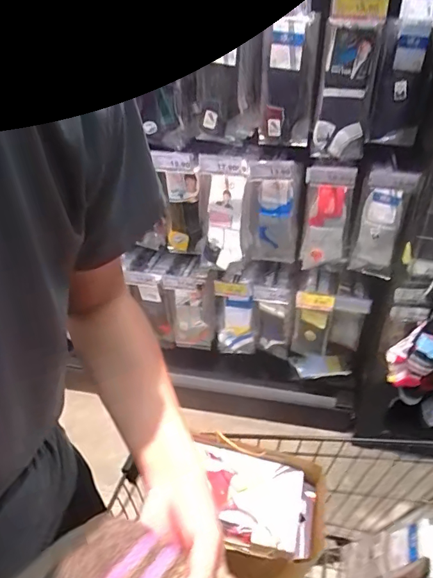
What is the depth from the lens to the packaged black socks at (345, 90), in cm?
97.3
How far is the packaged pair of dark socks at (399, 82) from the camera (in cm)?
101.2
